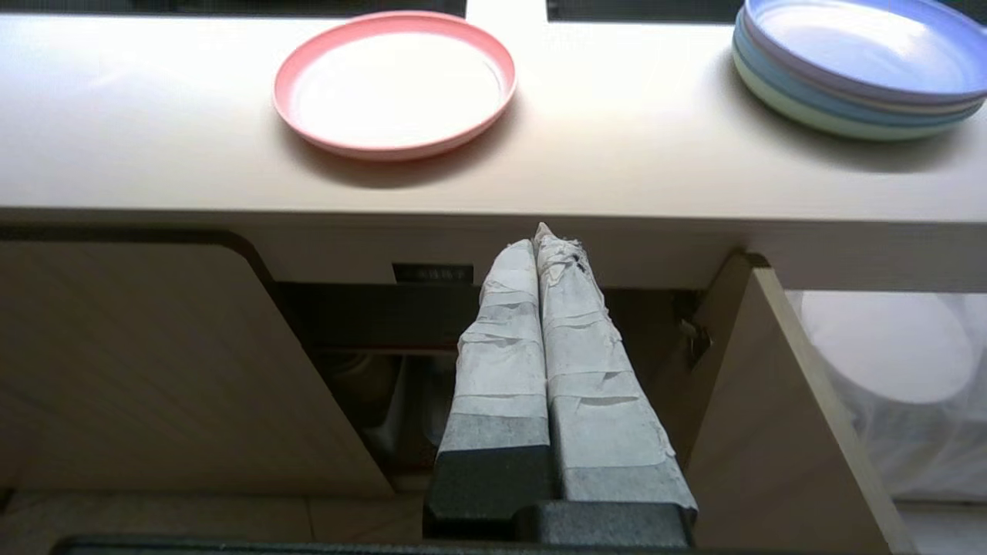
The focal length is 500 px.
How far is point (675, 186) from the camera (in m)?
0.362
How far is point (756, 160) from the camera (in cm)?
37.8
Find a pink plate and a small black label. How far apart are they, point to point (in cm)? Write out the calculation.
Pink plate: pixel (395, 85), depth ~ 42.1 cm
Small black label: pixel (409, 272), depth ~ 40.9 cm
Difference in the image plane ~ 16.0 cm
Depth difference = 42.1 - 40.9 = 1.2 cm
Distance = sqrt(difference in the image plane**2 + depth difference**2) = sqrt(16.0**2 + 1.2**2) = 16.0 cm
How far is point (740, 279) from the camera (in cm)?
38.5
